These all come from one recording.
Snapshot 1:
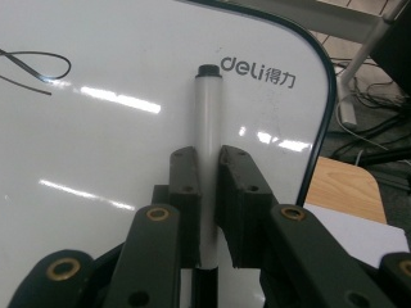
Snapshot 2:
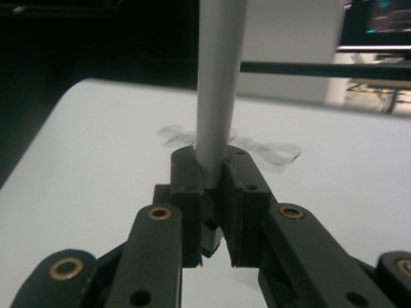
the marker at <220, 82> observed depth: 8 cm
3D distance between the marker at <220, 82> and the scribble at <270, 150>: 12 cm
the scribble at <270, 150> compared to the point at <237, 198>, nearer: the point at <237, 198>
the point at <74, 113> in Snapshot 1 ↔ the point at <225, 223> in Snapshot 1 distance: 9 cm
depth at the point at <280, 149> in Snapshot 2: 19 cm
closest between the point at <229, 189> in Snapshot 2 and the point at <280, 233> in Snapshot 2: the point at <280, 233> in Snapshot 2
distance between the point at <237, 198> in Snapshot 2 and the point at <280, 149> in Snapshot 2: 12 cm
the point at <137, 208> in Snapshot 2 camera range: 22 cm
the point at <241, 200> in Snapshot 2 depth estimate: 8 cm
